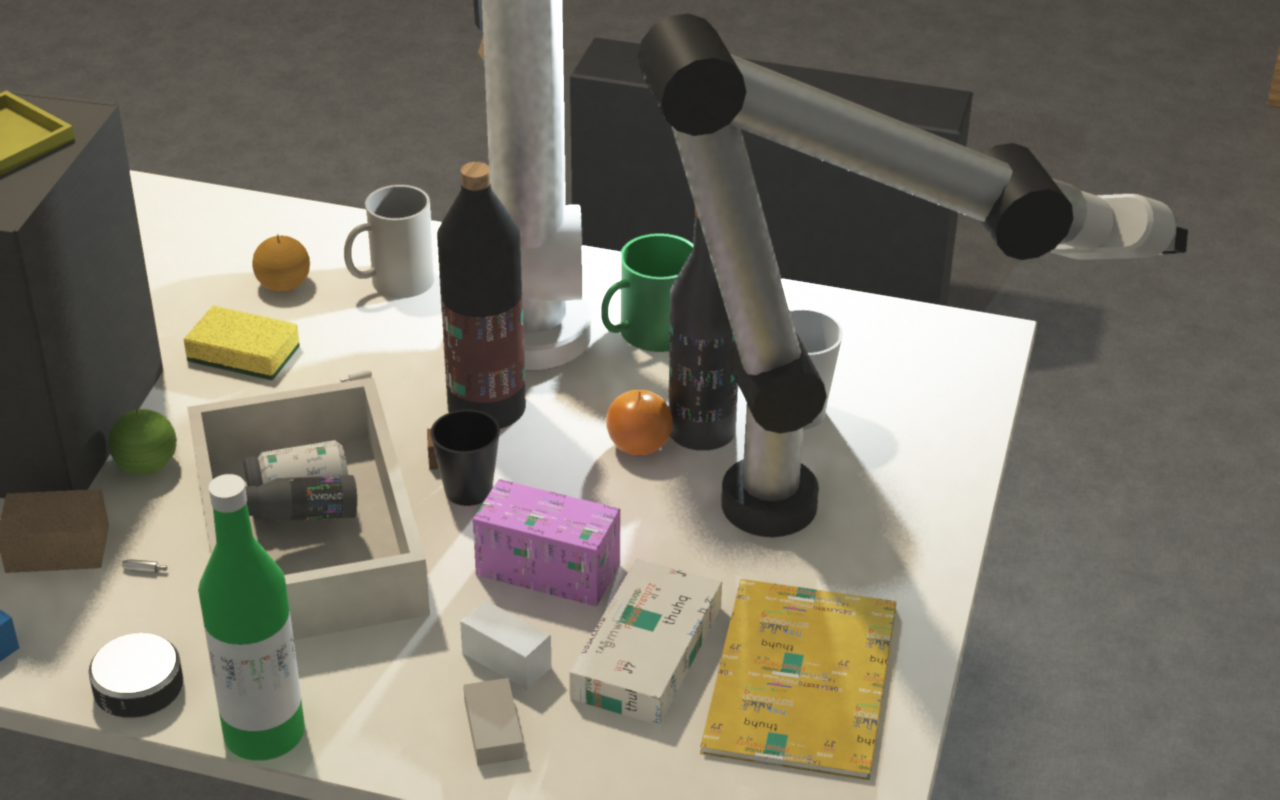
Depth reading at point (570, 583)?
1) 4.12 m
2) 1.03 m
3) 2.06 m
3) 2.06 m

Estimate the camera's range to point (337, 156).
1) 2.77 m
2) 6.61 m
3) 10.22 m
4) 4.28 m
4) 4.28 m

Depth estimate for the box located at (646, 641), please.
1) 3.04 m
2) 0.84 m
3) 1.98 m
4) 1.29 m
3) 1.98 m

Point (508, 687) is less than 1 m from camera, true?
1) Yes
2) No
2) No

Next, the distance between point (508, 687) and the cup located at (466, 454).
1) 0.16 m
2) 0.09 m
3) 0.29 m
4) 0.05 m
3) 0.29 m

